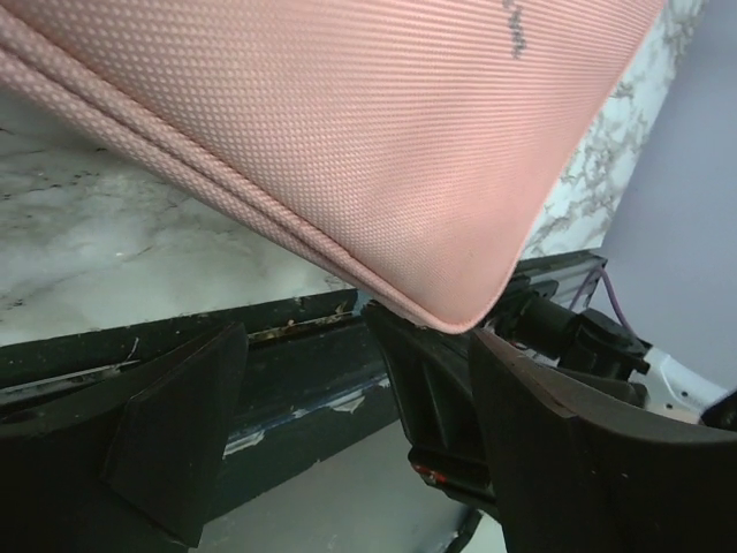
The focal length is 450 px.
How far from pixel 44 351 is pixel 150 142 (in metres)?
0.145

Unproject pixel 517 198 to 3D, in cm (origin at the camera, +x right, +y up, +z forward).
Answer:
(6.0, 3.4, 18.5)

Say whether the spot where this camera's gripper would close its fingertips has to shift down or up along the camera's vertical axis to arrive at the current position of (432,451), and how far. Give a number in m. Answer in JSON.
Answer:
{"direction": "down", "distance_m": 0.067}

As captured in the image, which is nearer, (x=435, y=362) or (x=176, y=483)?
(x=176, y=483)

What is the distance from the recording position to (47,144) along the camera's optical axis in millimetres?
147

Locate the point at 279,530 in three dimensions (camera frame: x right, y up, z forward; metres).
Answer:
(-0.074, -0.198, 0.357)

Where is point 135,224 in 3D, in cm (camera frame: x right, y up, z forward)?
(-9.4, 2.3, 17.8)

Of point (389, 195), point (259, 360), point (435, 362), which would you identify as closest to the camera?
point (389, 195)

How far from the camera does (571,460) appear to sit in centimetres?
7.0

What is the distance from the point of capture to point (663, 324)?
722 mm

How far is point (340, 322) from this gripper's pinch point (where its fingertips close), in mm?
173

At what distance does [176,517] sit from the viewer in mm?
99

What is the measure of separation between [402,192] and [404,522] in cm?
56.3

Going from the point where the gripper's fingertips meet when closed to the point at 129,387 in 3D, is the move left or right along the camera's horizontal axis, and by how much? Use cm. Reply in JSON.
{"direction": "left", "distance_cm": 4.3}

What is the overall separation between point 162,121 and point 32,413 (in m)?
0.058

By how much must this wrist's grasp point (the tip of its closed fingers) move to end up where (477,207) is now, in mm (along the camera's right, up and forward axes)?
(45, 46, 18)

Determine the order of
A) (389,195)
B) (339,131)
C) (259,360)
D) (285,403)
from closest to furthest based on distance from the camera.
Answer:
(339,131)
(389,195)
(259,360)
(285,403)

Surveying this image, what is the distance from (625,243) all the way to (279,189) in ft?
2.530

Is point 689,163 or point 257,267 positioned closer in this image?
point 257,267

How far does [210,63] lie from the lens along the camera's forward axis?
0.088 metres

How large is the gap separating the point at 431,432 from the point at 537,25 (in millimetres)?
183

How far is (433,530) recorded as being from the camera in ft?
2.318

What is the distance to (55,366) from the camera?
193mm

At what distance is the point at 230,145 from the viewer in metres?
0.098

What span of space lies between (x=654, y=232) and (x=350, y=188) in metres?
0.746

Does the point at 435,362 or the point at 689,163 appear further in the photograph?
the point at 689,163

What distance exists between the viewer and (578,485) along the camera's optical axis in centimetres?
6.8
